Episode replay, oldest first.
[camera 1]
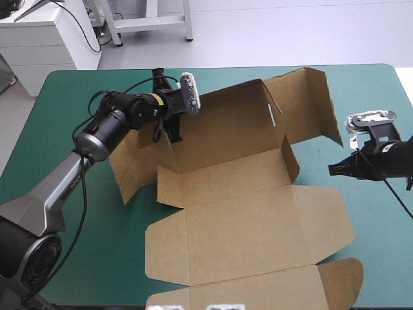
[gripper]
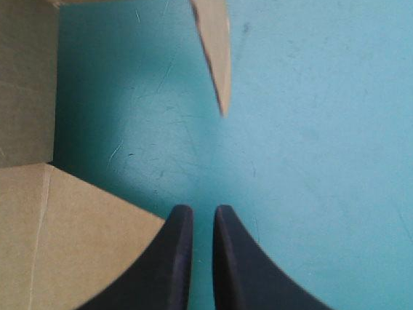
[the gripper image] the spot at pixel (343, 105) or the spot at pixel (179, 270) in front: the spot at pixel (179, 270)
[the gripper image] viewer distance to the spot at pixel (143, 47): 30 centimeters
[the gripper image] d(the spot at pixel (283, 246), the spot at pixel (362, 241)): 6 centimeters
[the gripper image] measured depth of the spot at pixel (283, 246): 29 centimeters
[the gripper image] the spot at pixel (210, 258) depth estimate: 29 centimeters
